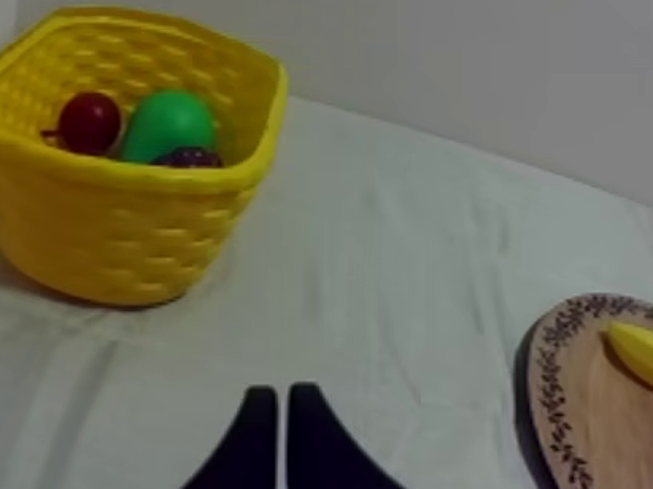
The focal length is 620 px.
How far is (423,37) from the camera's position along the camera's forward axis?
2.035 feet

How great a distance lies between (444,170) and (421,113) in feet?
0.317

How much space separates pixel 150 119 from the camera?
1.368 ft

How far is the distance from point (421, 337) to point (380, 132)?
295mm

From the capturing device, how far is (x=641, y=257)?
0.568 meters

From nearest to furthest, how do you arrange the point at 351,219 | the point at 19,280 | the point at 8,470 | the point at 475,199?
the point at 8,470 < the point at 19,280 < the point at 351,219 < the point at 475,199

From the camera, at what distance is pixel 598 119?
0.651m

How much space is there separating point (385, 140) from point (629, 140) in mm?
305

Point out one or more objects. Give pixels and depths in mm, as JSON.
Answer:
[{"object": "basket", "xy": [116, 235], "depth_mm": 295}, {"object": "green pear", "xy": [167, 123], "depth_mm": 415}, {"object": "small red fruit", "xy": [89, 121], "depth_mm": 426}]

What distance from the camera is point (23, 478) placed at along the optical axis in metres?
0.240

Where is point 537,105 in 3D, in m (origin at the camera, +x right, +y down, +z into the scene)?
(0.239, -0.154, 0.650)

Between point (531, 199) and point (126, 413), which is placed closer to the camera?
point (126, 413)

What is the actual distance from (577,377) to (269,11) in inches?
18.31

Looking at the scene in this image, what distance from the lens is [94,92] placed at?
1.484 feet

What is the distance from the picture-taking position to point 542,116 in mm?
656

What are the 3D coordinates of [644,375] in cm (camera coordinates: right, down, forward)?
(23.9, 9.6, 40.7)

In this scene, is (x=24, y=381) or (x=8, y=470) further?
(x=24, y=381)

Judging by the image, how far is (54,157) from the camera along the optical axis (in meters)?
0.262
